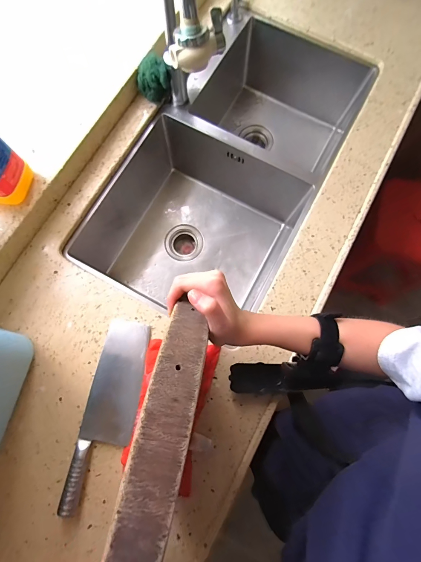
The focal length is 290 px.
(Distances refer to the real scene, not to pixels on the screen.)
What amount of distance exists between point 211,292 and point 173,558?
0.501 m

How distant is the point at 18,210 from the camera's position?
0.570 m

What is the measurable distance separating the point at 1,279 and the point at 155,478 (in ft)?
1.827

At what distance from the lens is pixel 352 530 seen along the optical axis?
0.791 ft

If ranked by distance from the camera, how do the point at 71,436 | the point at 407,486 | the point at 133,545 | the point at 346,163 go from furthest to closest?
1. the point at 346,163
2. the point at 71,436
3. the point at 407,486
4. the point at 133,545

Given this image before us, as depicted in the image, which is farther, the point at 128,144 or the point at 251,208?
the point at 251,208

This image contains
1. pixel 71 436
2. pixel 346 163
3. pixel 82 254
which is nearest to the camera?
pixel 71 436

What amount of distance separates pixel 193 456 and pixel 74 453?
0.692 ft

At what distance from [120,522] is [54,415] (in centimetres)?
41.8

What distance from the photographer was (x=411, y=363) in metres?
0.304

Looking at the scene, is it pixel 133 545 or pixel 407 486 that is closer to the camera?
pixel 133 545

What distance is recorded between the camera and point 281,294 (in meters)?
0.588

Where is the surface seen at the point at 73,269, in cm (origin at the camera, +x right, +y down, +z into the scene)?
(-28.2, -2.4, 59.8)

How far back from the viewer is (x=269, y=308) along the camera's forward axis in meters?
0.582

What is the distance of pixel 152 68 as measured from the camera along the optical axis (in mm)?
611

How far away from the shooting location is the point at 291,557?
0.295 metres

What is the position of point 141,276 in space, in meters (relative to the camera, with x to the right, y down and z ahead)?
(-0.197, -0.013, 0.827)

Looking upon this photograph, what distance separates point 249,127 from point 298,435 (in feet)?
2.832

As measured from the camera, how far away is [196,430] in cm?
52.6

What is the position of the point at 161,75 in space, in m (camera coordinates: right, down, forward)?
(-0.105, -0.437, 0.618)

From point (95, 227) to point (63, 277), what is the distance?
0.666ft

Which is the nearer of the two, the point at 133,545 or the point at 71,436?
the point at 133,545

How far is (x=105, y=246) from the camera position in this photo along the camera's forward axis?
2.580ft
